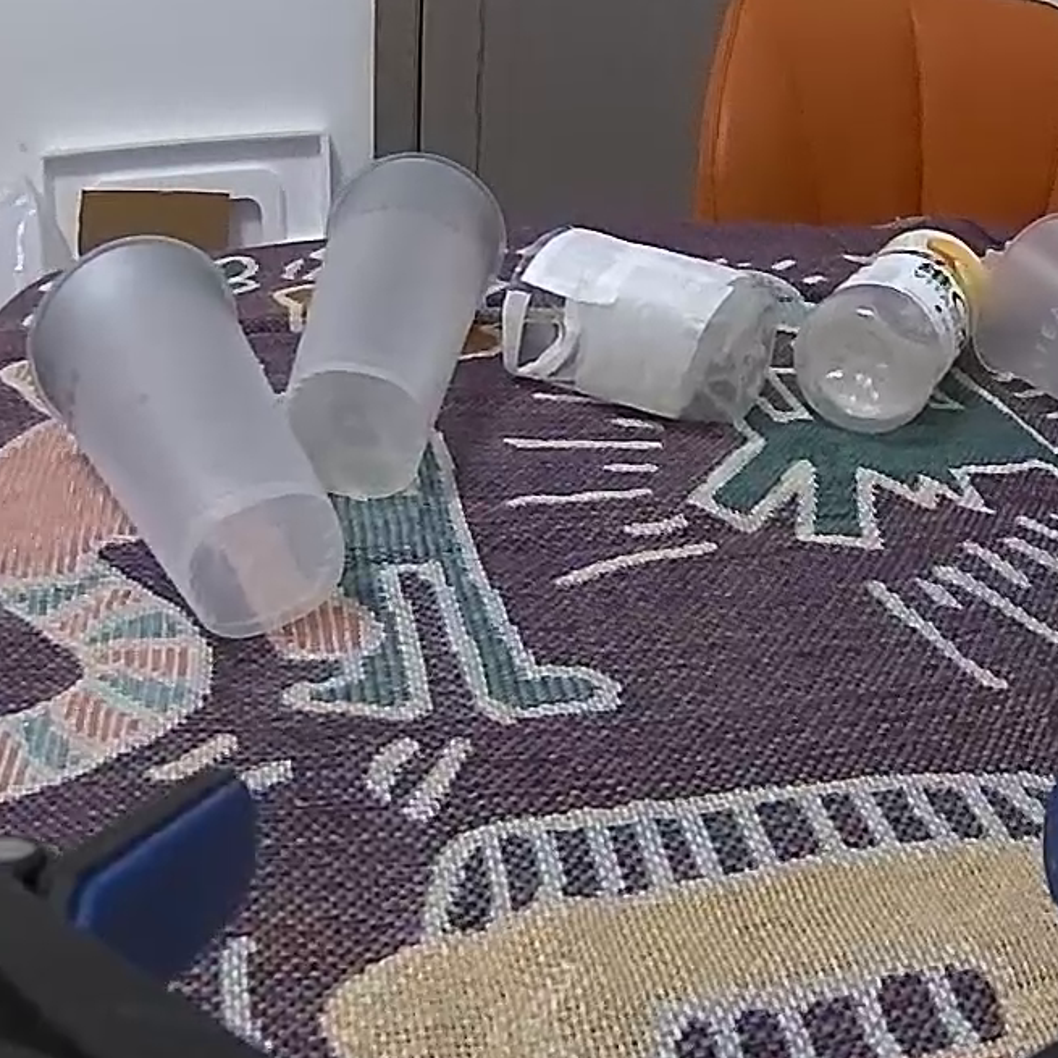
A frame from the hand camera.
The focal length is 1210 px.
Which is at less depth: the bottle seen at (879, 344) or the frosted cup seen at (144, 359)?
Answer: the frosted cup
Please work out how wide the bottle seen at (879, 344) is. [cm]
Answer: ~5.9 centimetres
